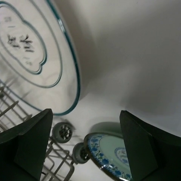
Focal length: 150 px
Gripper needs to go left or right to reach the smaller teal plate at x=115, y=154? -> Right.
